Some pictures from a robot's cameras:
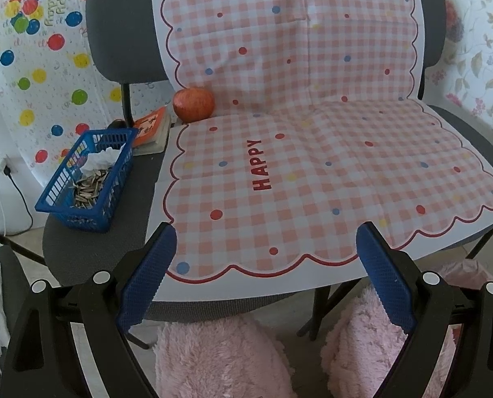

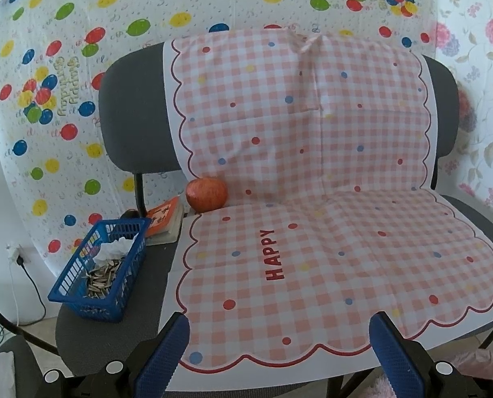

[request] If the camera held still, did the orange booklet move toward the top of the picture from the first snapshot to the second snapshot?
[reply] No
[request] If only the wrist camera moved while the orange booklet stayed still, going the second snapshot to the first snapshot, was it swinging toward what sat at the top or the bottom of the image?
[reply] The bottom
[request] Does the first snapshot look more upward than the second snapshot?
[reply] No
